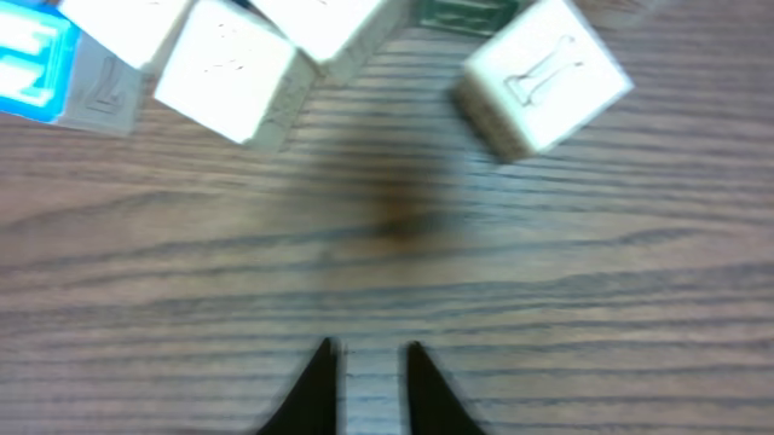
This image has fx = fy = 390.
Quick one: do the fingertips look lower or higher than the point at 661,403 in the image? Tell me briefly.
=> The fingertips are higher in the image.
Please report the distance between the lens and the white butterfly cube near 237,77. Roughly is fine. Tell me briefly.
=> Its depth is about 10 cm.
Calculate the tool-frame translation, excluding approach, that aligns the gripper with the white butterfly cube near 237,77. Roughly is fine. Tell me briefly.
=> Shift 4 cm to the left and 6 cm up.
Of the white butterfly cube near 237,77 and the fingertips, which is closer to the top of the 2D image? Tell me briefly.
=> The white butterfly cube near 237,77 is nearer the top of the 2D image than the fingertips.
